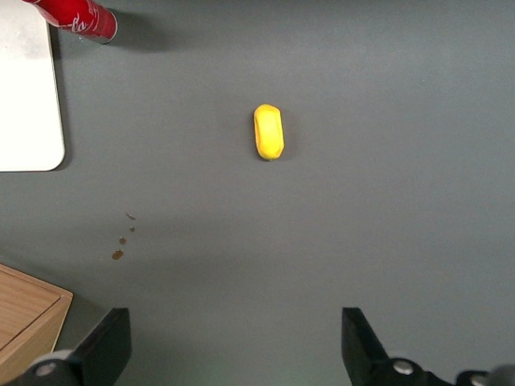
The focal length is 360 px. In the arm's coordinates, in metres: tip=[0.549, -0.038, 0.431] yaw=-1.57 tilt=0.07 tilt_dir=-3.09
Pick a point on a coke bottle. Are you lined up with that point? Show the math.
Coke bottle: pixel (62, 6)
Going straight down, the gripper lands at: (248, 171)
Offset right in the picture ≈ -0.206 m
Offset up in the picture ≈ 0.217 m
Picture right, in the arm's axes = (cos(yaw), sin(yaw)) = (cos(-1.57), sin(-1.57)) = (0.001, -1.000)
Picture up, in the arm's axes = (-sin(yaw), cos(yaw)) = (1.000, 0.001)
Move = offset right * picture right + offset up * picture up = -0.206 * (0.001, -1.000) + 0.217 * (1.000, 0.001) = (0.217, 0.206) m
Goal = tip + move = (0.549, -0.038) + (0.217, 0.206) = (0.766, 0.168) m
Distance to move = sqrt(0.217^2 + 0.206^2) = 0.299 m
Lined up (within 0.02 m)? 0.299 >= 0.02, so no
